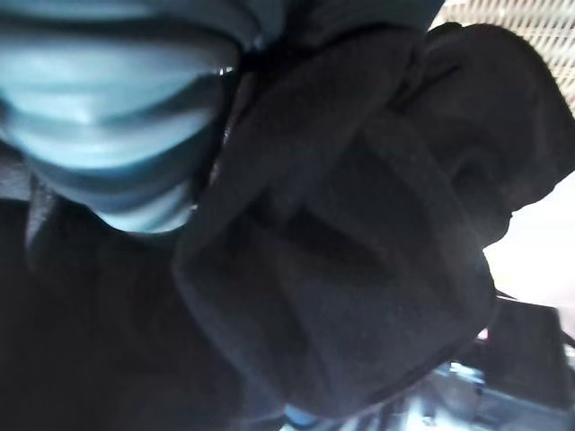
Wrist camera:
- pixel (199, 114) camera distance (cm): 7
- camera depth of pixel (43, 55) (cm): 5
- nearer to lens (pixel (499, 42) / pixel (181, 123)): pixel (181, 123)
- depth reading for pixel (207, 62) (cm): 6
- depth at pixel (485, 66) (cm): 12
